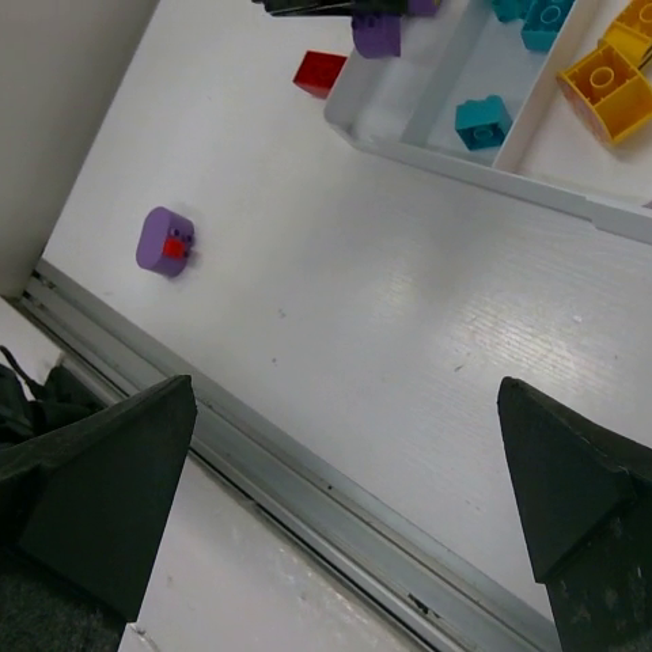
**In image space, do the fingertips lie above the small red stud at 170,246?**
No.

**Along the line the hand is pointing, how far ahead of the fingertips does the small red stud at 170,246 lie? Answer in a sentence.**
Only counting the approach direction, the small red stud at 170,246 is forward of the fingertip plane by 0.294 meters.

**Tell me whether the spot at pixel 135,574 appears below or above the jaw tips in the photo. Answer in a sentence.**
The spot at pixel 135,574 appears below the jaw tips in the photo.

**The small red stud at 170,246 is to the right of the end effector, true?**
no

